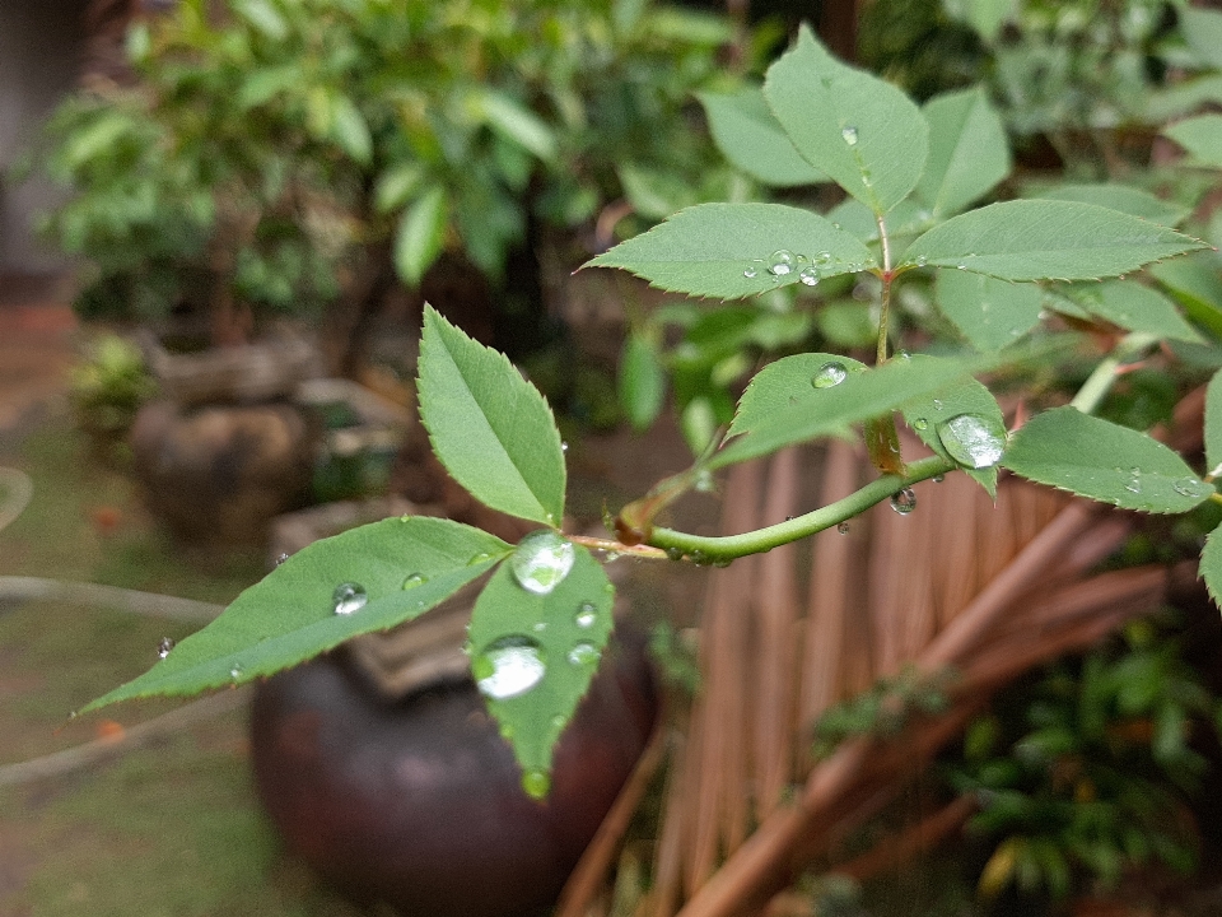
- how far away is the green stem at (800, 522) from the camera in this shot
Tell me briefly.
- 0.151m from the camera.
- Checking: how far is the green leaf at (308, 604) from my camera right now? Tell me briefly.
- Close to 0.137m.
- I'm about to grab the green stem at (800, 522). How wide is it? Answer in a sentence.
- I'd say 0.003m.
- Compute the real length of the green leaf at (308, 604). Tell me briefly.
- Maybe 0.055m.
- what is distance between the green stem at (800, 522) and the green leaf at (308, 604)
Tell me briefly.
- Close to 0.065m.
